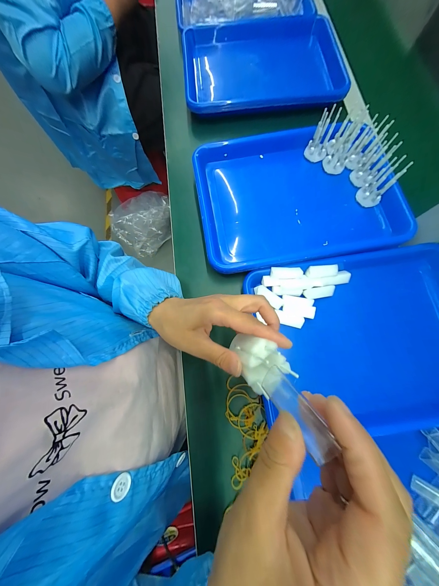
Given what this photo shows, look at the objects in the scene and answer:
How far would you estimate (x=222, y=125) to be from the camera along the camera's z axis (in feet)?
1.431

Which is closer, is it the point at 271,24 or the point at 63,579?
the point at 63,579

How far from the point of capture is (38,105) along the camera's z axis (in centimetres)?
67.5

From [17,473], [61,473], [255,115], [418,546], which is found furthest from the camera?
[255,115]

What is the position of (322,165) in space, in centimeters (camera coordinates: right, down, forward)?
(19.2, -23.6, 36.3)

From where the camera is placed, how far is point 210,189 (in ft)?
1.175

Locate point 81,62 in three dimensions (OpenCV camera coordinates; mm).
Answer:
(-363, -606, 513)

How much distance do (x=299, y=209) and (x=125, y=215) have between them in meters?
0.892

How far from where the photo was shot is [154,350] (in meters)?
0.293

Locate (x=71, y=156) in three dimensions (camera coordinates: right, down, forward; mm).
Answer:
(-684, -632, 905)

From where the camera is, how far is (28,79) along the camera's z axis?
573 mm

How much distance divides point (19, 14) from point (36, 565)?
2.911 ft

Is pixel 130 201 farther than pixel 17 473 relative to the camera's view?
Yes

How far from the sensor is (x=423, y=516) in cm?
24.4

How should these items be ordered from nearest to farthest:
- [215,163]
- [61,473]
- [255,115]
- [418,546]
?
[61,473] < [418,546] < [215,163] < [255,115]

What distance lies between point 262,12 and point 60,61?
50.5 cm

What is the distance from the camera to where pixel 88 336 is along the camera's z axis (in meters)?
0.192

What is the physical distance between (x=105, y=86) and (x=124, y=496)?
0.970 m

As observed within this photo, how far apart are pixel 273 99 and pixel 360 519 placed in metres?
0.566

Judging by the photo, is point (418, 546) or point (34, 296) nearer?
point (34, 296)

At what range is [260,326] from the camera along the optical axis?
188 millimetres

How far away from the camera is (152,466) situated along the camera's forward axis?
22.6 centimetres

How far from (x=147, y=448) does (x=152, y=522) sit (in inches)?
4.96
